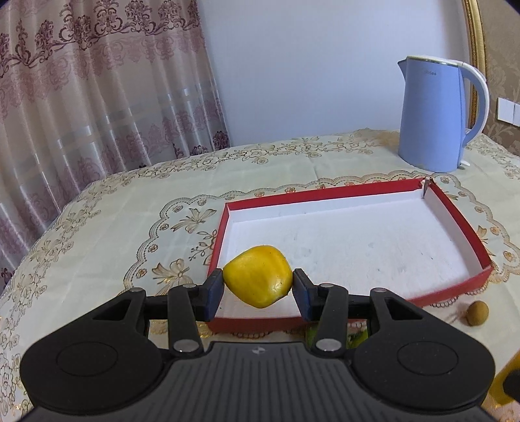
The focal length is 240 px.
If the blue kettle were turned to face toward the round yellow fruit at (259, 276), which way would it face in the image, right or left? -> left
Turn the image upside down: which of the round yellow fruit at (259, 276) or the blue kettle would now appear lower? -> the blue kettle
Suppose a robot must pull the blue kettle, not push it, so it ends up further off-centre in the image. Which side of the blue kettle should the gripper hold, left or right? -> right
Using a depth slice that isolates whichever of the round yellow fruit at (259, 276) and the blue kettle is nearer, would the slice contain the blue kettle? -> no
